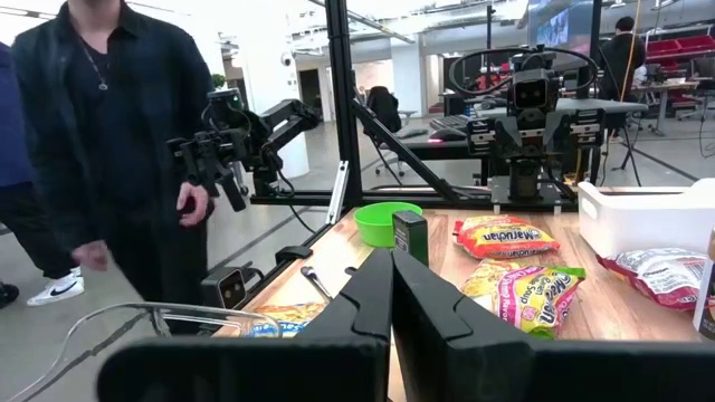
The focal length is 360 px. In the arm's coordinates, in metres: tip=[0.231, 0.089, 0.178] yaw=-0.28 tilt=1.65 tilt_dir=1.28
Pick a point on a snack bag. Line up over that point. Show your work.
Snack bag: pixel (661, 271)
Spot straight below the gripper: below the image
Error right in the image ≈ 0.306 m
Error up in the image ≈ 0.257 m
Image right, in the arm's axes = (cos(yaw), sin(yaw)) = (cos(-0.28), sin(-0.28)) = (0.961, -0.276)
Image up, in the arm's axes = (-sin(yaw), cos(yaw)) = (0.276, 0.961)
Move = error right × image right + error up × image up = 0.306 × (0.961, -0.276) + 0.257 × (0.276, 0.961) = (0.365, 0.163) m
Goal = tip + move = (0.231, 0.089) + (0.365, 0.163) = (0.596, 0.252) m
Distance to move = √(0.365² + 0.163²) = 0.400 m
Already lined up (within 0.02 m)? 0.400 ≥ 0.02, so no
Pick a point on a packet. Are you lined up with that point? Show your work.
Packet: pixel (525, 294)
Spot straight below the gripper: below the image
Error right in the image ≈ 0.144 m
Error up in the image ≈ 0.226 m
Image right, in the arm's axes = (cos(yaw), sin(yaw)) = (cos(-0.28), sin(-0.28)) = (0.961, -0.276)
Image up, in the arm's axes = (-sin(yaw), cos(yaw)) = (0.276, 0.961)
Move = error right × image right + error up × image up = 0.144 × (0.961, -0.276) + 0.226 × (0.276, 0.961) = (0.201, 0.177) m
Goal = tip + move = (0.231, 0.089) + (0.201, 0.177) = (0.432, 0.266) m
Distance to move = √(0.201² + 0.177²) = 0.268 m
Lined up (within 0.02 m)? 0.268 ≥ 0.02, so no
